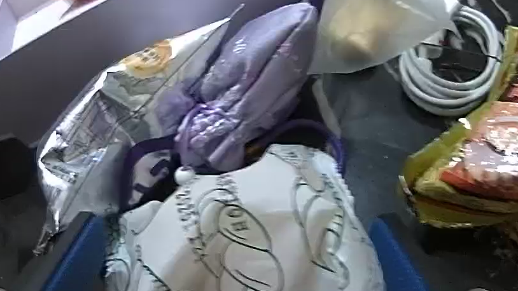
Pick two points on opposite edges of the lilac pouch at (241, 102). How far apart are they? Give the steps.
Real span ≈ 7.3 cm
Edge pixels: (200, 167), (305, 3)
Span in pixels = sqrt((305 - 200)^2 + (167 - 3)^2) = 195 px
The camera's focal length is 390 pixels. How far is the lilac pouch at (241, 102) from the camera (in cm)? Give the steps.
Depth = focal length * real span / span in pixels = 390 * 7.3 / 195 = 14.6 cm
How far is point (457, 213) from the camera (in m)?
0.104
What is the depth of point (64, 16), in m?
0.321
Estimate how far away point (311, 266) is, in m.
0.085
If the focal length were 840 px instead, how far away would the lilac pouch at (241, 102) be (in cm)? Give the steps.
Depth = focal length * real span / span in pixels = 840 * 7.3 / 195 = 31.4 cm
